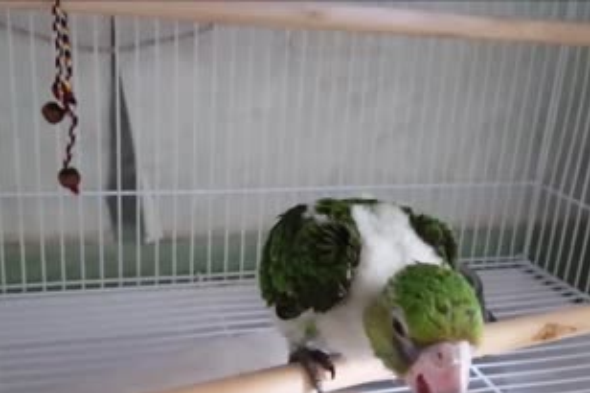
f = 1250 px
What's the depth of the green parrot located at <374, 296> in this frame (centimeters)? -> ~45.1 cm
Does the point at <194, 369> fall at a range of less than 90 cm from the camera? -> Yes
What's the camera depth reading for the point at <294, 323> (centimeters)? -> ~48.4 cm
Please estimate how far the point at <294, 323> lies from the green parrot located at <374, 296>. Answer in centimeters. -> ~4.6 cm
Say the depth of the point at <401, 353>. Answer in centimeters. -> ~42.6 cm
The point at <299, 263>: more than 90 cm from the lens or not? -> No
